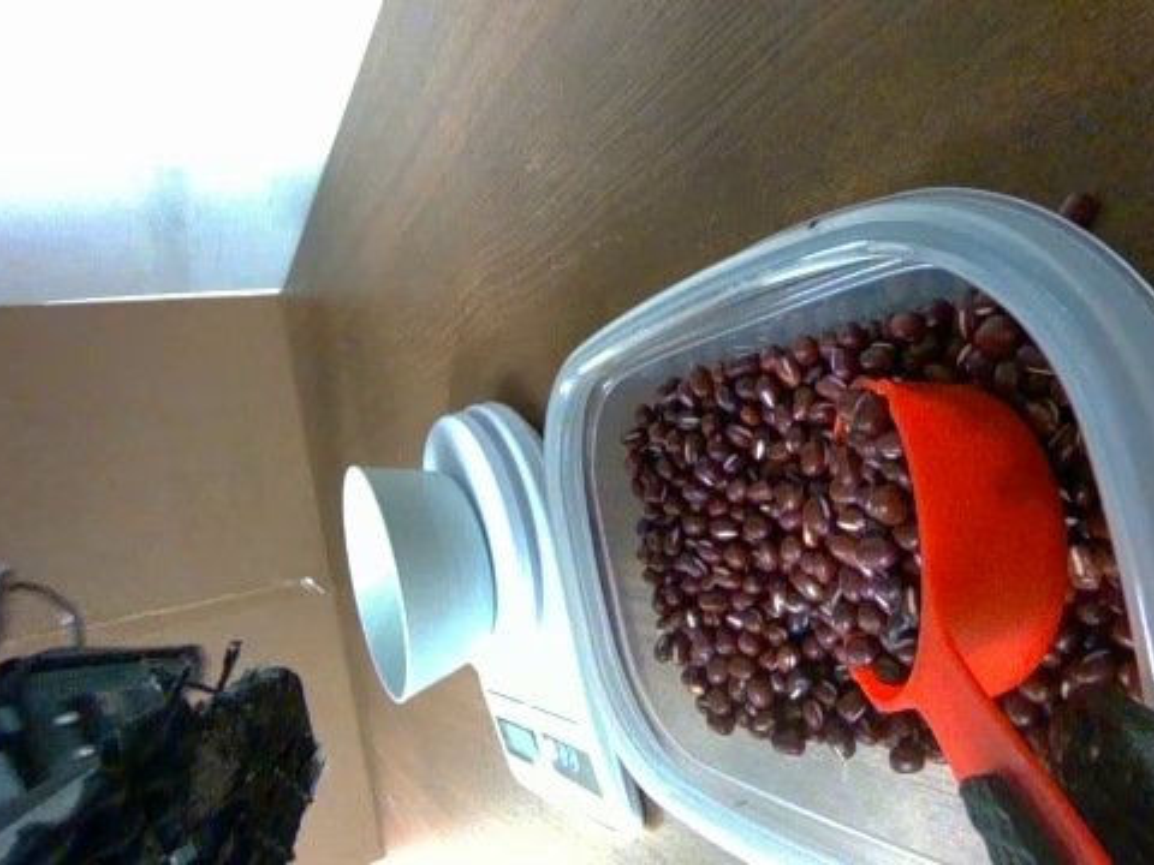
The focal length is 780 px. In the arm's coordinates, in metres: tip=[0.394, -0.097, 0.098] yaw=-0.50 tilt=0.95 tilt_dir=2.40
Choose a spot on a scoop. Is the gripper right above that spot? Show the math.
Scoop: at (982, 479)
Where the gripper would land: (910, 625)
Error right in the picture: about 0.000 m
Error up in the picture: about 0.021 m
Picture right, in the arm's axes = (cos(yaw), sin(yaw)) = (cos(-0.50), sin(-0.50)) = (0.878, -0.479)
Picture up, in the arm's axes = (-sin(yaw), cos(yaw)) = (0.479, 0.878)
Move = error right * picture right + error up * picture up = 0.000 * (0.878, -0.479) + 0.021 * (0.479, 0.878) = (0.010, 0.018) m
New position = tip + move = (0.394, -0.097) + (0.010, 0.018) = (0.404, -0.079) m
Distance to move = sqrt(0.010^2 + 0.018^2) = 0.021 m
Lined up (within 0.02 m)? 0.021 >= 0.02, so no
